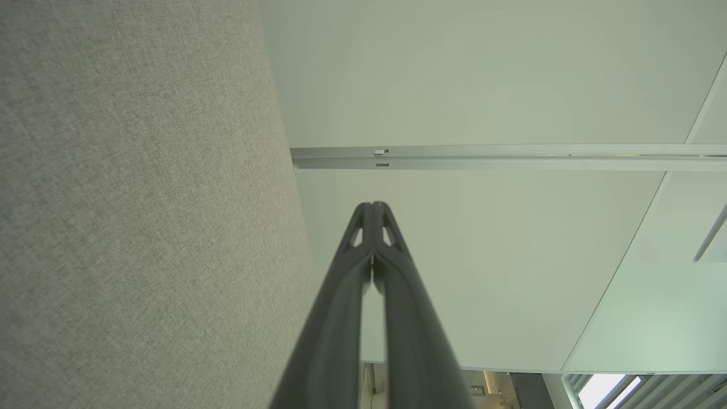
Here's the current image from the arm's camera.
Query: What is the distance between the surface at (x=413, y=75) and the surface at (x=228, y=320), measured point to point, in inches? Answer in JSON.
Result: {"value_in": 20}
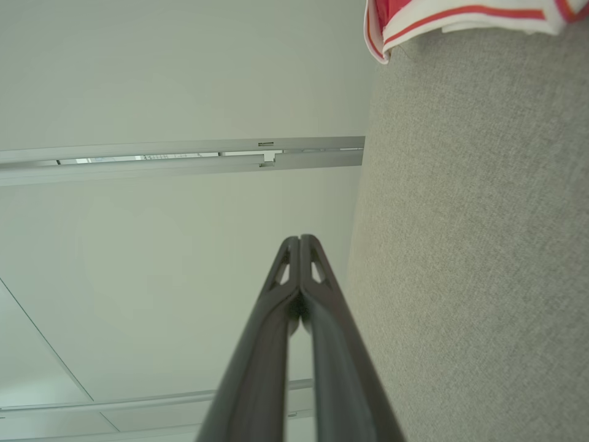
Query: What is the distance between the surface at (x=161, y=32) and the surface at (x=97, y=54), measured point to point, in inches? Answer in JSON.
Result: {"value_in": 5}
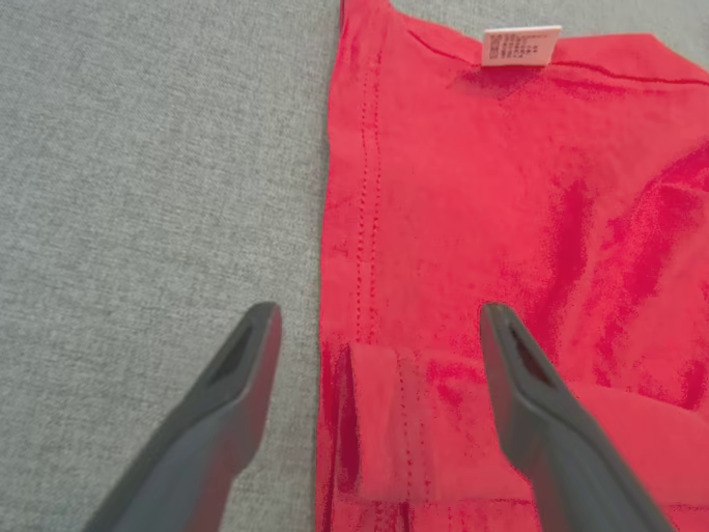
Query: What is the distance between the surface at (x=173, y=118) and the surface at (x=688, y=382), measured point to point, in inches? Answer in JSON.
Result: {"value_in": 8}
